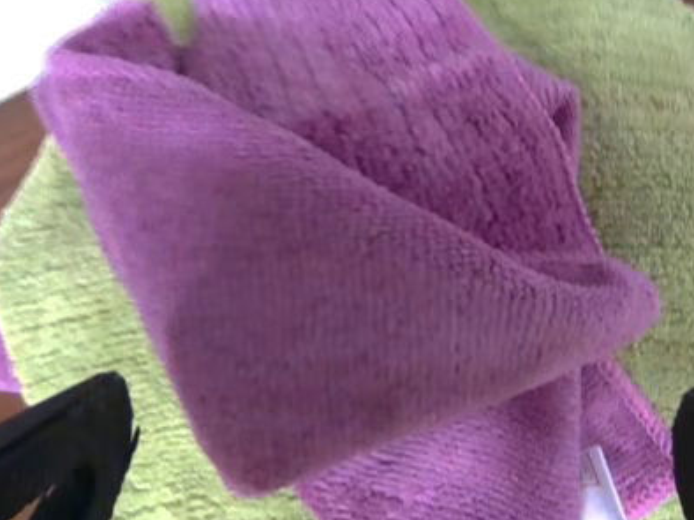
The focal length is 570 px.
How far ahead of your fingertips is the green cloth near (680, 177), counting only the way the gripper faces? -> approximately 0.07 meters
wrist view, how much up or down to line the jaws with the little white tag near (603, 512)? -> down 0.06 meters
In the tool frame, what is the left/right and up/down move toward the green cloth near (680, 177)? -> right 0.07 meters / up 0.02 meters
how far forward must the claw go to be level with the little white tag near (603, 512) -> approximately 0.03 meters
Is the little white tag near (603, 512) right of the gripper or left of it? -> right
